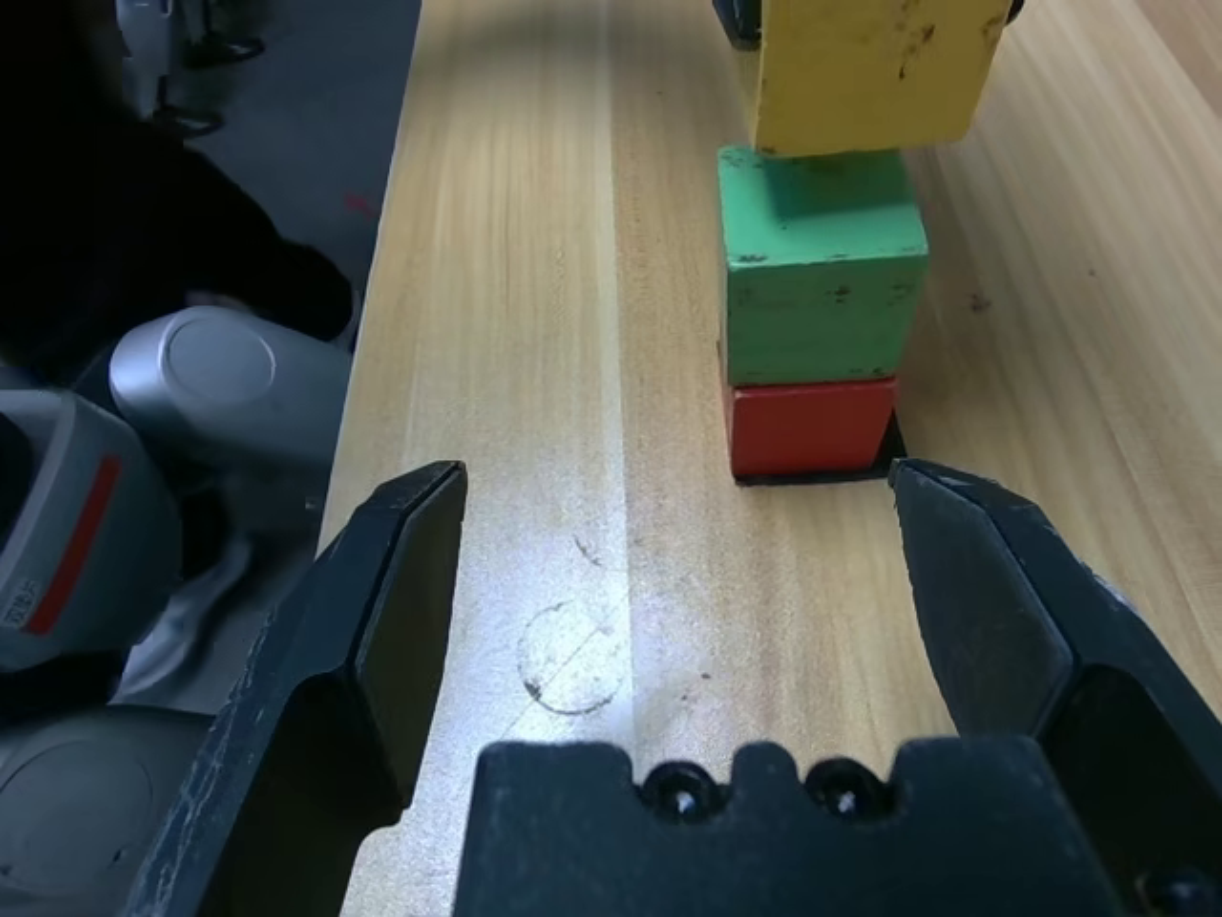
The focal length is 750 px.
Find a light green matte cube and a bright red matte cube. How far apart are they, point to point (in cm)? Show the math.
Light green matte cube: at (823, 264), depth: about 14.8 cm
Bright red matte cube: at (810, 423), depth: about 19.1 cm
Difference across the image: about 3.1 cm
Depth difference = 19.1 - 14.8 = 4.3 cm
Straight-line distance = sqrt(difference across the image^2 + depth difference^2) = sqrt(3.1^2 + 4.3^2) = 5.3 cm
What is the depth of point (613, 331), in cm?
24.6
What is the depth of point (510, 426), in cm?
23.1
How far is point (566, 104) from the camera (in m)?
0.312
